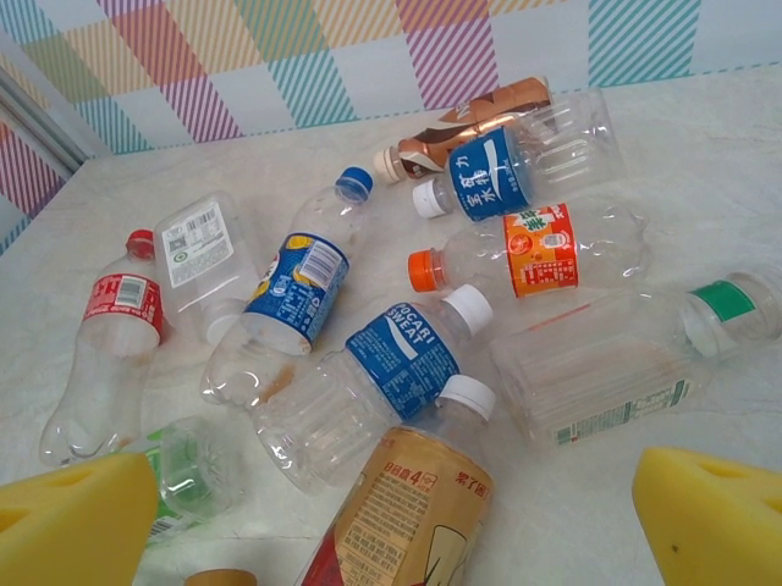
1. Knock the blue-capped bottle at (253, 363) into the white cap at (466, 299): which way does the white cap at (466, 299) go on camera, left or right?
right
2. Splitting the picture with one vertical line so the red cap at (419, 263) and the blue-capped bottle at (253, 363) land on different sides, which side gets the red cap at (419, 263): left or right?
right
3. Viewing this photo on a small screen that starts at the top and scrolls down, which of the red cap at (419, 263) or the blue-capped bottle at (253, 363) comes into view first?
the red cap
